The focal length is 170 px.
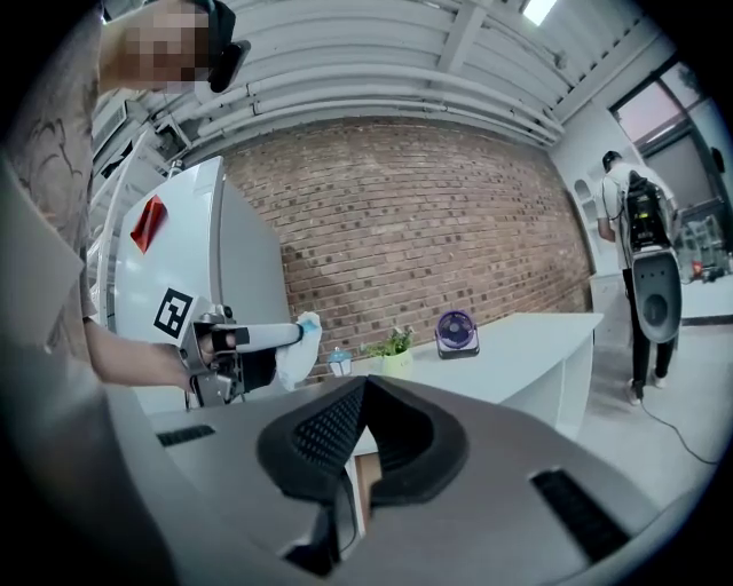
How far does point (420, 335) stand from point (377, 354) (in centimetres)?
37.7

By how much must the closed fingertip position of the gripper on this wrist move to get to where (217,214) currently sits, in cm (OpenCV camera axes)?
(-36.7, -24.6, 22.2)

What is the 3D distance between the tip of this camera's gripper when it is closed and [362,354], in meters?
0.835

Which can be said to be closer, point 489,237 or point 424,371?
point 424,371

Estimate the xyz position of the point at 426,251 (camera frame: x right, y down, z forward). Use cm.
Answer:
(35.1, -23.8, 96.7)

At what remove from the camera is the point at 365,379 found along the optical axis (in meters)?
0.100

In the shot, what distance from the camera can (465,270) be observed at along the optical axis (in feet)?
3.209

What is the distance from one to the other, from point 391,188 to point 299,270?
75.4cm

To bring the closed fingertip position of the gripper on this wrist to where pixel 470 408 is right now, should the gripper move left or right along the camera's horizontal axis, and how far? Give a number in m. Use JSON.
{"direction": "right", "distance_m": 0.052}

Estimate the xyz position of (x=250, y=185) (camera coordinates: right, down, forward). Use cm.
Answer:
(-78.3, -71.1, 91.9)

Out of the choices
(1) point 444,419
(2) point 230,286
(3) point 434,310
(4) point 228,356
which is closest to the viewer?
(1) point 444,419

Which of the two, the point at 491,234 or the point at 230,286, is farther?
the point at 491,234

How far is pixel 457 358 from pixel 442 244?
0.674 m

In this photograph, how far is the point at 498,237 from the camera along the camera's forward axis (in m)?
1.023

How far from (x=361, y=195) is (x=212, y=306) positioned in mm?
1002

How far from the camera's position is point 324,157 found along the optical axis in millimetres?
972

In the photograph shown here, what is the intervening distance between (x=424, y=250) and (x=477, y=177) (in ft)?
2.701

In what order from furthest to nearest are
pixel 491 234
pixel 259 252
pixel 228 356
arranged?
1. pixel 491 234
2. pixel 259 252
3. pixel 228 356

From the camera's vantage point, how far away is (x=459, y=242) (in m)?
0.991

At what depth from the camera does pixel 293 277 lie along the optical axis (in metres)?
0.898

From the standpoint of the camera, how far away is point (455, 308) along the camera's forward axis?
95.3cm

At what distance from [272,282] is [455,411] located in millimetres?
756

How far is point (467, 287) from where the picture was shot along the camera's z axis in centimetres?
97.0

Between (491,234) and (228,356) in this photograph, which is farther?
(491,234)

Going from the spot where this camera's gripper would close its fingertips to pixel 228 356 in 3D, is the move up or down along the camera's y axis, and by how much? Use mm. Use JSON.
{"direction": "down", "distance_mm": 31}

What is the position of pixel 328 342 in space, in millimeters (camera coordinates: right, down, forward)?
(-207, 273, 884)

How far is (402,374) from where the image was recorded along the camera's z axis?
0.602 m
